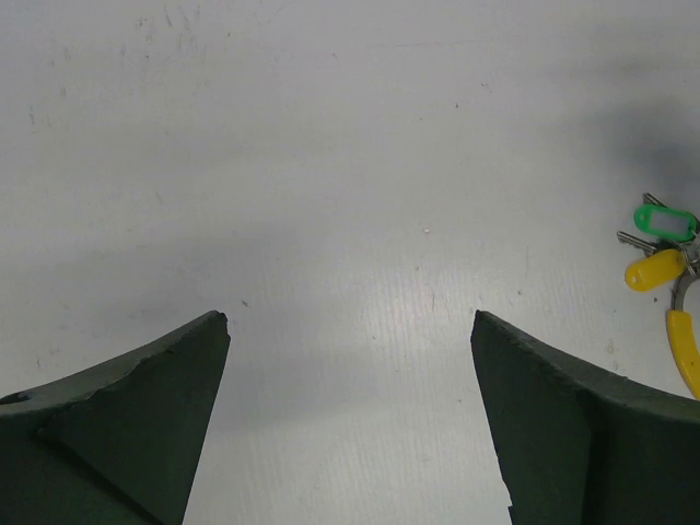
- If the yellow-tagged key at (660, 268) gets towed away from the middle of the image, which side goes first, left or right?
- right
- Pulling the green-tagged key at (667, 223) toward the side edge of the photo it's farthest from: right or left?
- left
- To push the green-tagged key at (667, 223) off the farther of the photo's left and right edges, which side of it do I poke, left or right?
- right
